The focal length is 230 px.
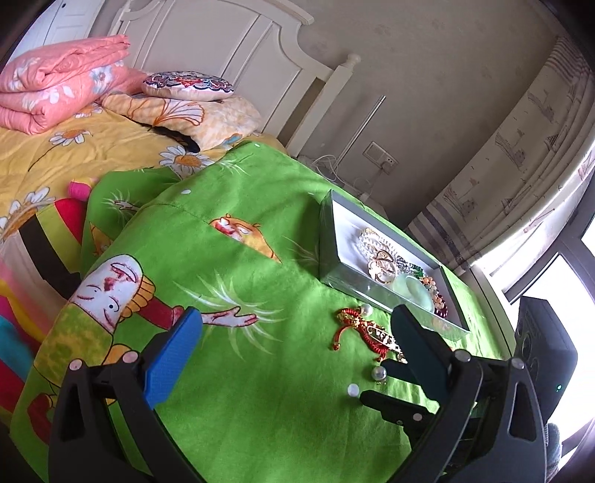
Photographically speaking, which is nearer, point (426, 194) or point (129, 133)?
point (129, 133)

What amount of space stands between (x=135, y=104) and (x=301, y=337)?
85.6 centimetres

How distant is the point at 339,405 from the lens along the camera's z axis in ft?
0.446

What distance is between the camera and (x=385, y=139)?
954mm

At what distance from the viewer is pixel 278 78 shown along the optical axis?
32.10 inches

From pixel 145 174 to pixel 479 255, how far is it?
973 millimetres

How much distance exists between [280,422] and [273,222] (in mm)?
194

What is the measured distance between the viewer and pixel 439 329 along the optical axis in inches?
10.37

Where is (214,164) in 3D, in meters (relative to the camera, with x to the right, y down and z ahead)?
(-0.109, -0.105, 0.275)

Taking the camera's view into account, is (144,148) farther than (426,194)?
No

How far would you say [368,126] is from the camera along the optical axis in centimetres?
93.1

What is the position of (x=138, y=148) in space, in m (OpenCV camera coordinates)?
(-0.426, -0.260, 0.468)

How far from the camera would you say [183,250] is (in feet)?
0.525

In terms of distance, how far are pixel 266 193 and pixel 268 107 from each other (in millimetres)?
829

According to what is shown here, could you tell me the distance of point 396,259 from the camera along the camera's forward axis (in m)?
0.325

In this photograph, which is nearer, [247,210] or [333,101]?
[247,210]

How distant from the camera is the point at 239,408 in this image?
0.105 metres

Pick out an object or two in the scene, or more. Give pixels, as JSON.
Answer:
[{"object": "bed", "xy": [74, 149]}, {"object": "folded pink quilt", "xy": [65, 85]}]
